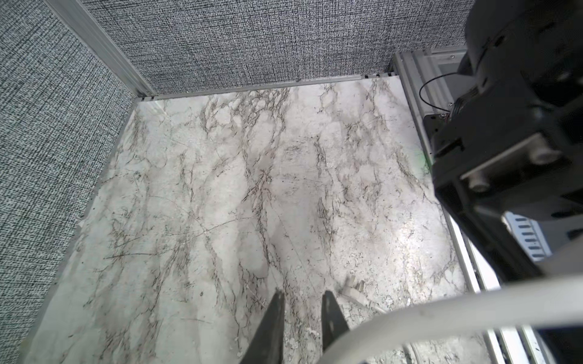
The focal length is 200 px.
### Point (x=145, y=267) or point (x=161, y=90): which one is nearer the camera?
point (x=145, y=267)

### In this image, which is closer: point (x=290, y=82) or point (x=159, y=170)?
point (x=159, y=170)

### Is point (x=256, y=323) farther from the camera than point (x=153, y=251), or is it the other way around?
point (x=153, y=251)

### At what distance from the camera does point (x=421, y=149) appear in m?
0.411

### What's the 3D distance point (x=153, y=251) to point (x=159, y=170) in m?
0.164

